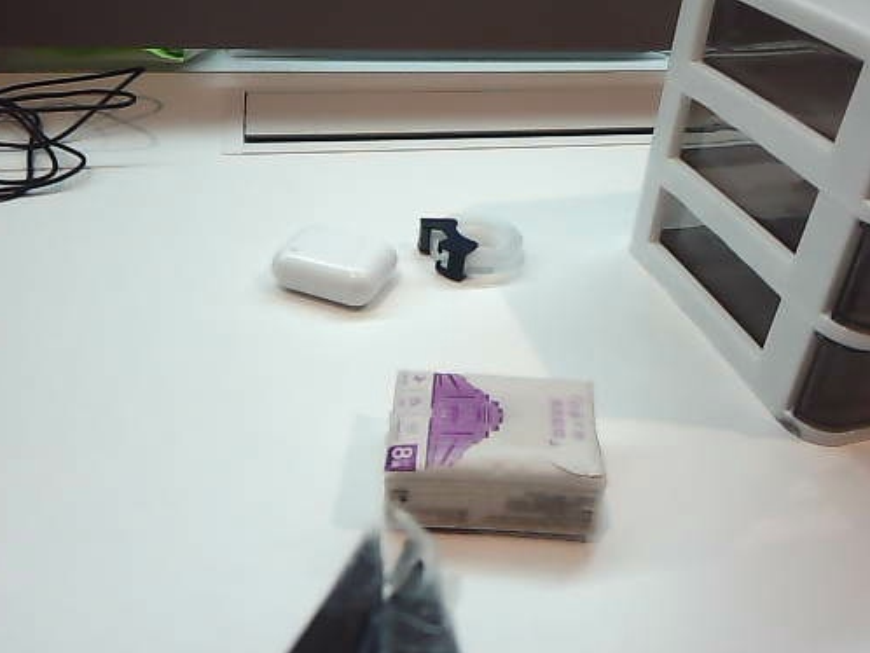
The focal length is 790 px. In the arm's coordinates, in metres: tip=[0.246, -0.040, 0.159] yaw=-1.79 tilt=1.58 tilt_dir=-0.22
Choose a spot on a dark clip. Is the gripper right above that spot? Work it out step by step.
Dark clip: pixel (470, 248)
Going straight down, the gripper lands: below the image
Error right in the image ≈ 0.013 m
Error up in the image ≈ 0.293 m
Image right, in the arm's axes = (cos(yaw), sin(yaw)) = (cos(-1.79), sin(-1.79)) = (-0.217, -0.976)
Image up, in the arm's axes = (-sin(yaw), cos(yaw)) = (0.976, -0.217)
Move = error right × image right + error up × image up = 0.013 × (-0.217, -0.976) + 0.293 × (0.976, -0.217) = (0.283, -0.076) m
Goal = tip + move = (0.246, -0.040) + (0.283, -0.076) = (0.529, -0.116) m
Distance to move = √(0.283² + (-0.076)²) = 0.293 m
Lined up (within 0.02 m)? 0.293 ≥ 0.02, so no
